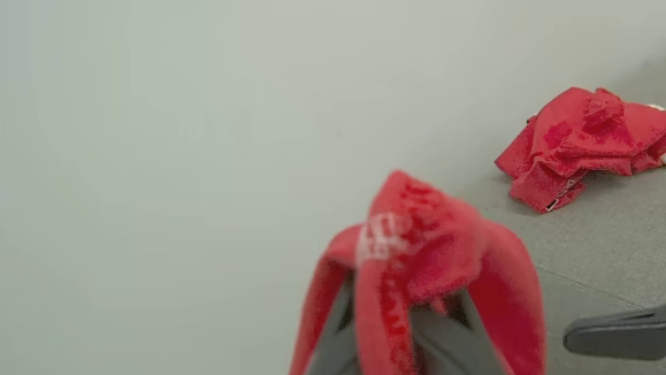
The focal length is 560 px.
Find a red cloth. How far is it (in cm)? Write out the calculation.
Position in the image: (595, 131)
Edge pixels: (506, 172), (658, 108)
Size in the image = sqrt((658 - 506)^2 + (172 - 108)^2) = 165 px
Physical size: about 18.2 cm
Depth = focal length * physical size / size in the image = 560 * 18.2 / 165 = 61.8 cm
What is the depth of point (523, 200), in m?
0.618
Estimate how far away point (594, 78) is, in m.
1.124
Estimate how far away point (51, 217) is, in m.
0.504
